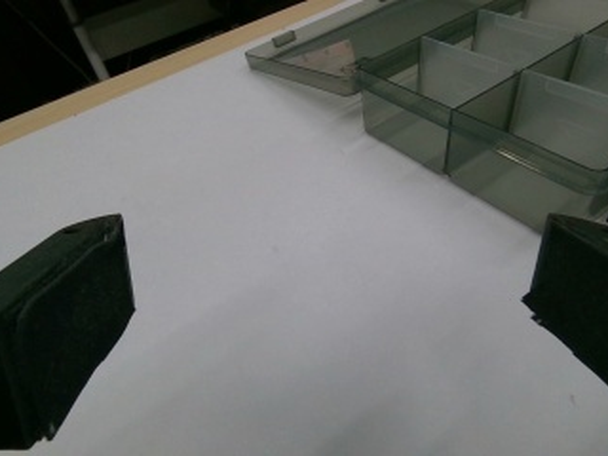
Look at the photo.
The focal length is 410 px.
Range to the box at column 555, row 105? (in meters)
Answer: 0.192
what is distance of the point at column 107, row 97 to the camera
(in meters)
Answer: 0.383
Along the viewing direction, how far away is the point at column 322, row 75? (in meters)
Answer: 0.270
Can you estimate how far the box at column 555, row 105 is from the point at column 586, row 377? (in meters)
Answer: 0.122
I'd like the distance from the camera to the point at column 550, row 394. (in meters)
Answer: 0.135
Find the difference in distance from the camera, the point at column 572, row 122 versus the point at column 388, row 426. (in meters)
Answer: 0.054
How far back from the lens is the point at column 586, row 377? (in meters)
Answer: 0.137
